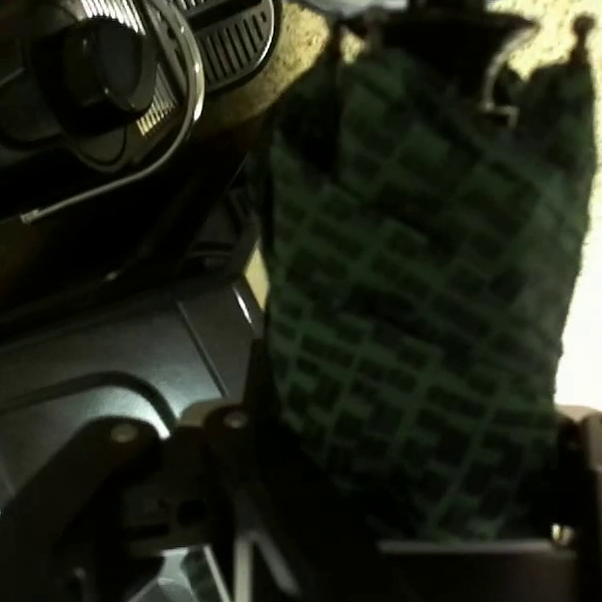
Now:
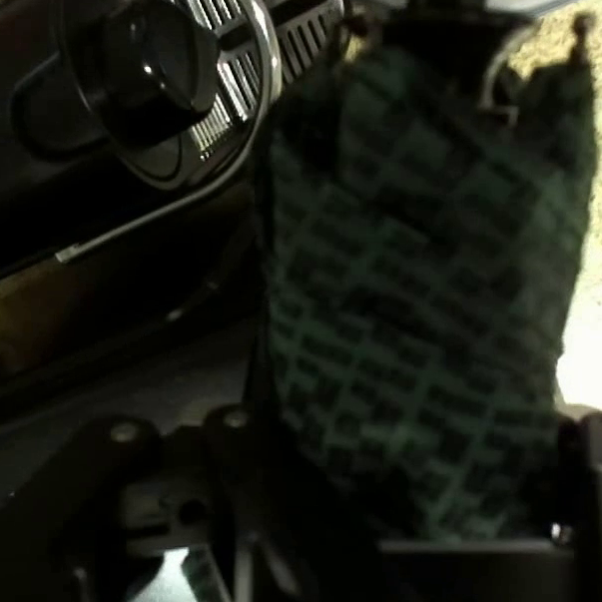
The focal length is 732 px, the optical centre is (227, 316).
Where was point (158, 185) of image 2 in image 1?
[103, 169]
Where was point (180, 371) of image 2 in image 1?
[107, 323]
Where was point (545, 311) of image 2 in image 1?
on the gripper
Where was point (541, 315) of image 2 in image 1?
on the gripper
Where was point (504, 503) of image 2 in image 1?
on the gripper
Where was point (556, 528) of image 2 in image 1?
on the gripper
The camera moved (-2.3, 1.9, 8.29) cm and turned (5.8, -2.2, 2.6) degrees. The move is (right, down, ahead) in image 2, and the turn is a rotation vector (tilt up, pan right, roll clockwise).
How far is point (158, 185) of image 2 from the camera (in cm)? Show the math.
Match in image 1: (103, 169)
Lens distortion: small
Without the rotation = (103, 169) rotated by (-5.8, 2.2, -2.6) degrees = (129, 250)
Shift in y = 250 − 185 = 65 px
Pixels from centre = 250 − 316 = -66 px
Depth = (focal length × move down − pixels from centre × move ahead) ÷ shift = (732 × 1.9 − (-66) × 8.29) ÷ 65 = (1390.8 − (-547.14)) ÷ 65 = 1937.94 ÷ 65 = 29.8 cm
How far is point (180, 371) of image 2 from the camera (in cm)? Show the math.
Match in image 1: (107, 323)
Lens distortion: small
Without the rotation = (107, 323) rotated by (-5.8, 2.2, -2.6) degrees = (137, 402)
Shift in x = 137 − 180 = -43 px
Pixels from centre = 137 − 227 = -90 px
Depth = (focal length × move right − pixels from centre × move ahead) ÷ shift = (732 × (-2.3) − (-90) × 8.29) ÷ (-43) = (-1683.6 − (-746.1)) ÷ (-43) = -937.5 ÷ (-43) = 21.8 cm
